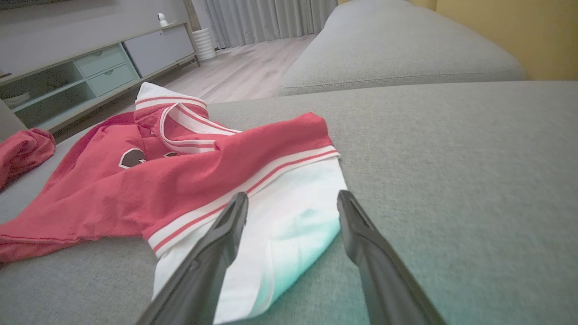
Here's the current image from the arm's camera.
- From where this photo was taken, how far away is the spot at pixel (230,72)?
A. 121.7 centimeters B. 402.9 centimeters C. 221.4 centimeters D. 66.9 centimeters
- C
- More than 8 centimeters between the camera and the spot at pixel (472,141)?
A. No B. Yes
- B
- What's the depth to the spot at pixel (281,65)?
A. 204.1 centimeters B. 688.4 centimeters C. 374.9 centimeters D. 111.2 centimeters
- A
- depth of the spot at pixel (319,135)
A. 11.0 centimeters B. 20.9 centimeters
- B
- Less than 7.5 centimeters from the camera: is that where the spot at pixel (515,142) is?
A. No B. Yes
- A
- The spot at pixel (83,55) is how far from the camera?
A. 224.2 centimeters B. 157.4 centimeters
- B
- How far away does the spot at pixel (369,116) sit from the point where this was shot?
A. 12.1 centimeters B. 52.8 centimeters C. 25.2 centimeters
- C
